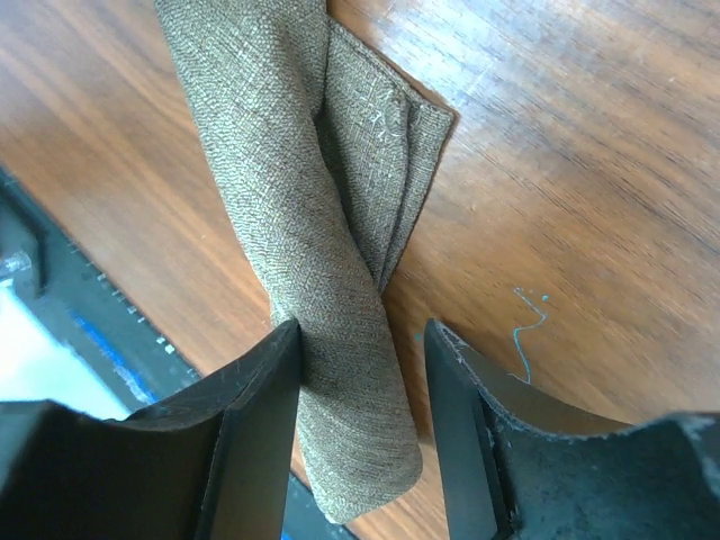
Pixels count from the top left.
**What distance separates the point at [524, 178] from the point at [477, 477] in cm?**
7.5

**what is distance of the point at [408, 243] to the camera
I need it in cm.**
14.4

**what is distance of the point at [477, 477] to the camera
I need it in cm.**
8.2

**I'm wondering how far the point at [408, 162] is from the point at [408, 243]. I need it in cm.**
2.7

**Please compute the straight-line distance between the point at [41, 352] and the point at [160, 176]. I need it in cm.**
30.2

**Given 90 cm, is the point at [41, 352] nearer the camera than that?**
Yes

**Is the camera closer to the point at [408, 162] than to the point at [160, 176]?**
Yes

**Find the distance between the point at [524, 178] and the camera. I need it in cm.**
11.6

